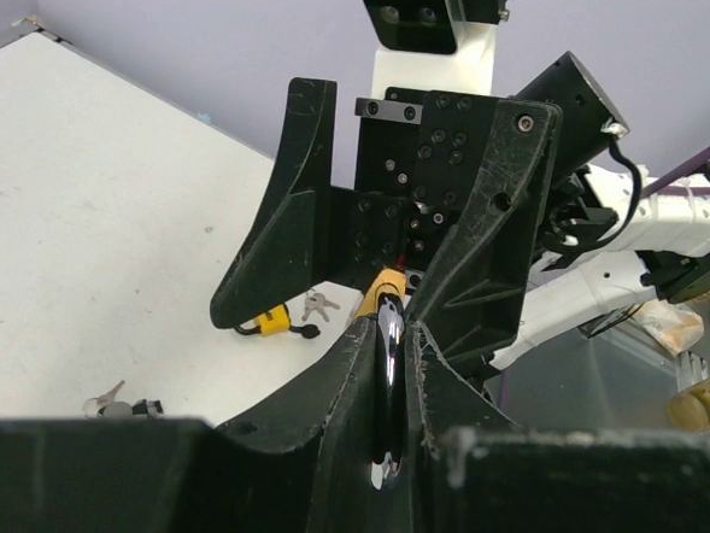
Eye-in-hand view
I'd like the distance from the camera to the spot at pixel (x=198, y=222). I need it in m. Approx. 0.732 m.
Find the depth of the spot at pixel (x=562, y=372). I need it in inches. Approx. 32.0 in.
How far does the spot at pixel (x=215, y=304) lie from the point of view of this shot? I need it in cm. Approx. 20.9 cm.
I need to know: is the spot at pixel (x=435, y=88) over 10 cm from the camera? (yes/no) Yes.
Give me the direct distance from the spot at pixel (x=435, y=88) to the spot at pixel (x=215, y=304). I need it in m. Approx. 0.135 m.
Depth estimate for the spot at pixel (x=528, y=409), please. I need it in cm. Approx. 74.8 cm.
